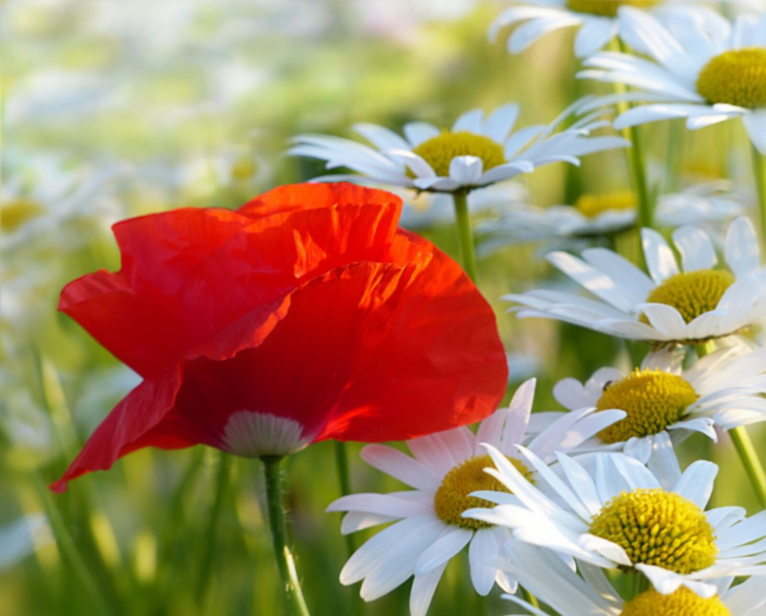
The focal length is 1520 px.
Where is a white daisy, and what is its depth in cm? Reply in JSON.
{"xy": [458, 149], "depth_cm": 27.9}
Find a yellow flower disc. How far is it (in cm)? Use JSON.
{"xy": [658, 530], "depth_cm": 18.9}
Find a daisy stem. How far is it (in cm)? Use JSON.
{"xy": [637, 164], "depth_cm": 28.7}
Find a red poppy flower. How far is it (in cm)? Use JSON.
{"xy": [287, 328], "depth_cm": 20.8}
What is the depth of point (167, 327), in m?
0.213
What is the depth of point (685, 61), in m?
0.292
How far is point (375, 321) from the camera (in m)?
0.210
